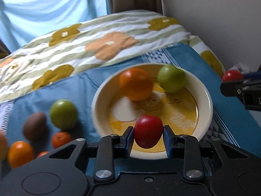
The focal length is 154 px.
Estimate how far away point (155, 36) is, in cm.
85.3
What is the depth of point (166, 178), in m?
0.061
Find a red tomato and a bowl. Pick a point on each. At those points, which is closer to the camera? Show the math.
Red tomato: at (148, 131), depth ≈ 13.5 cm
Bowl: at (205, 96), depth ≈ 26.0 cm
Compare the depths: 13.5 < 26.0
Answer: red tomato
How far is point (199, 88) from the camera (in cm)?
27.8
